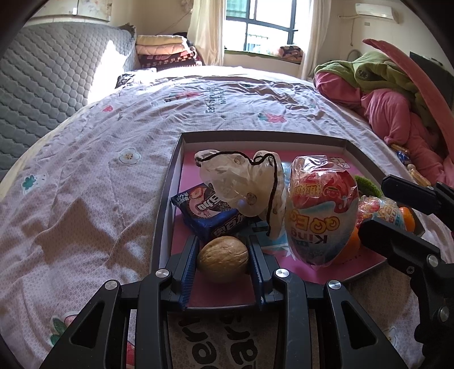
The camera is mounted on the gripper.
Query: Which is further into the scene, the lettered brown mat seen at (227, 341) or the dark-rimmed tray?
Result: The dark-rimmed tray.
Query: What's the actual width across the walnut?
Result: 3.1 cm.
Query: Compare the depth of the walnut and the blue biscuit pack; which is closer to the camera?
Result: The walnut.
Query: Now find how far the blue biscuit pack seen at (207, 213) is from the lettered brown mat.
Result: 9.7 cm.
